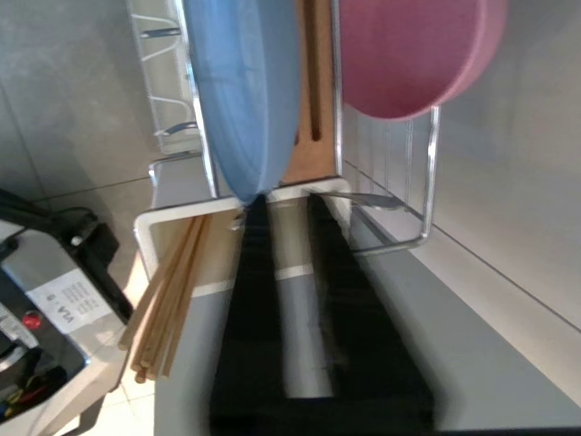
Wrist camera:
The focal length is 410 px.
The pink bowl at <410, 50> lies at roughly 28 centimeters from the camera.
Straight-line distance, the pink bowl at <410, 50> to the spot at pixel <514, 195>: 22 centimeters.
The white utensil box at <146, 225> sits 28 centimeters from the camera.
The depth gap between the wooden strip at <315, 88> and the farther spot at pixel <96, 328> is 40 centimeters.
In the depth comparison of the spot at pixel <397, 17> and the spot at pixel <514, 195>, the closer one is the spot at pixel <397, 17>.
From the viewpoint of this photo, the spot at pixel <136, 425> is 110 centimeters away.
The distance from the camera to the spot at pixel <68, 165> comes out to 79 centimeters.
